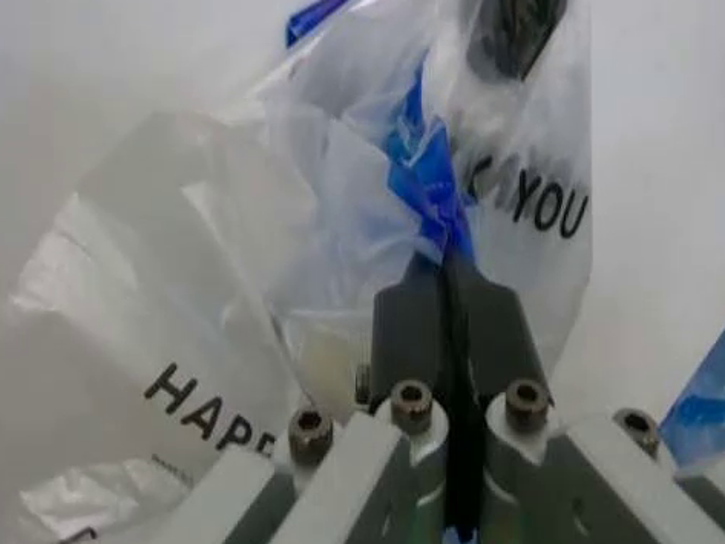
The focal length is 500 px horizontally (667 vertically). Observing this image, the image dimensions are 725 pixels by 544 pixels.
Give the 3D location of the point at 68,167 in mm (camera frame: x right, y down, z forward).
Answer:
(-178, -47, 311)

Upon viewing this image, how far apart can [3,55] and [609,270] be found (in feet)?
1.641

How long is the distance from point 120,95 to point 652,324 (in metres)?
0.559

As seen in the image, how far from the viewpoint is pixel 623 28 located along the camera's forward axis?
0.368m

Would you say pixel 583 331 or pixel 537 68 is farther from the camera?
pixel 583 331

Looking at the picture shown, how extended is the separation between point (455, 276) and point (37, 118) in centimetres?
27.9

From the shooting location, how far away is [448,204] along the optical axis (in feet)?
0.458

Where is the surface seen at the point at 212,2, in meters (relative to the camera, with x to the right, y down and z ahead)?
(-0.086, -0.116, 0.291)

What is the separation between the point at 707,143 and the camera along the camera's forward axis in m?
0.448

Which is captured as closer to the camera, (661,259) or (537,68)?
(537,68)

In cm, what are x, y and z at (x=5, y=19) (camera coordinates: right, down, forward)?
(-18.6, -9.9, 27.0)

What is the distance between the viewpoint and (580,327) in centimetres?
51.7

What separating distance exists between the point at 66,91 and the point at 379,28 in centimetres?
18.1

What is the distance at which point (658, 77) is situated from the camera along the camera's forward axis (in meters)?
0.399

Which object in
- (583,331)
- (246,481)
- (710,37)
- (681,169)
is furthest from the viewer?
(583,331)

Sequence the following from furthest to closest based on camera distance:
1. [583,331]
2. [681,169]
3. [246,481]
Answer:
[583,331] → [681,169] → [246,481]

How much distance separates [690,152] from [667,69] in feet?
0.283

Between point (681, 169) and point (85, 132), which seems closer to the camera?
point (85, 132)

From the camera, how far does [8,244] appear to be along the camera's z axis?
0.322 metres

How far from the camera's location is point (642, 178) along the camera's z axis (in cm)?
44.5

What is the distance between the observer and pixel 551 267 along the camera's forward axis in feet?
1.266

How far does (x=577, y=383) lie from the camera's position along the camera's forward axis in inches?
22.24

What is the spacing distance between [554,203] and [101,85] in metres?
0.303
